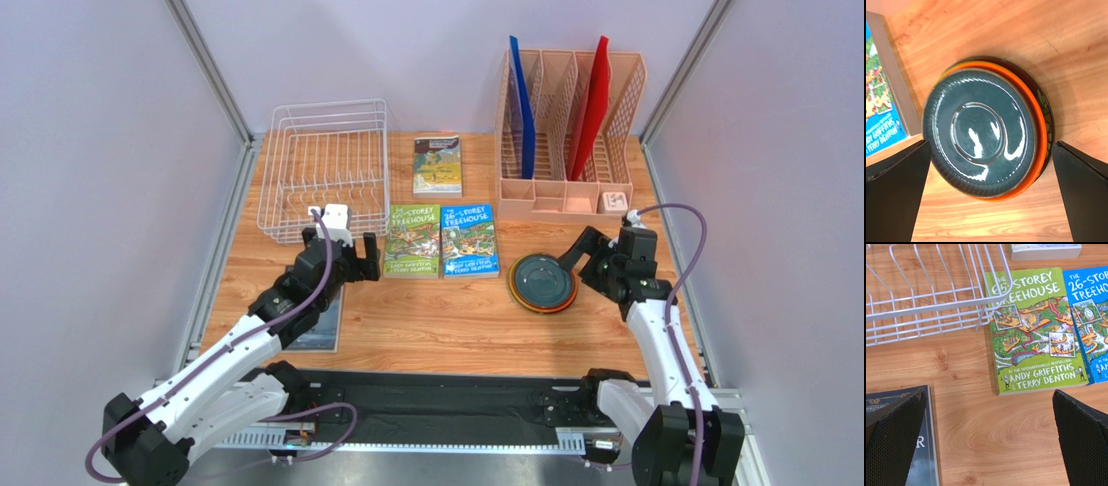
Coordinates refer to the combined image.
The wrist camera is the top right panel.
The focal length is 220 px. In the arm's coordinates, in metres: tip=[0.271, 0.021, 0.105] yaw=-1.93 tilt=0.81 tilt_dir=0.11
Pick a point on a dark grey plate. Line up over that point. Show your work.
Dark grey plate: pixel (983, 133)
Going straight down, the gripper lands at: (1016, 129)
Gap right in the image ≈ -0.035 m
Gap up in the image ≈ -0.009 m
Image right, in the arm's axes = (cos(yaw), sin(yaw)) = (cos(-1.93), sin(-1.93)) = (-0.352, -0.936)
Image up, in the arm's axes = (-sin(yaw), cos(yaw)) = (0.936, -0.352)
Move = gap right × image right + gap up × image up = -0.035 × (-0.352, -0.936) + (-0.009) × (0.936, -0.352) = (0.004, 0.036) m
New position = tip + move = (0.271, 0.021) + (0.004, 0.036) = (0.275, 0.057) m
Length of the move = √(0.004² + 0.036²) = 0.036 m
Lined up already (within 0.02 m)? 0.036 ≥ 0.02, so no
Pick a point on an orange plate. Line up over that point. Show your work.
Orange plate: pixel (1043, 138)
Going straight down, the gripper lands at: (1016, 129)
Gap right in the image ≈ 0.022 m
Gap up in the image ≈ -0.010 m
Image right, in the arm's axes = (cos(yaw), sin(yaw)) = (cos(-1.93), sin(-1.93)) = (-0.352, -0.936)
Image up, in the arm's axes = (-sin(yaw), cos(yaw)) = (0.936, -0.352)
Move = gap right × image right + gap up × image up = 0.022 × (-0.352, -0.936) + (-0.010) × (0.936, -0.352) = (-0.017, -0.017) m
New position = tip + move = (0.271, 0.021) + (-0.017, -0.017) = (0.254, 0.004) m
Length of the move = √((-0.017)² + (-0.017)²) = 0.024 m
Lined up already (within 0.02 m)? 0.024 ≥ 0.02, so no
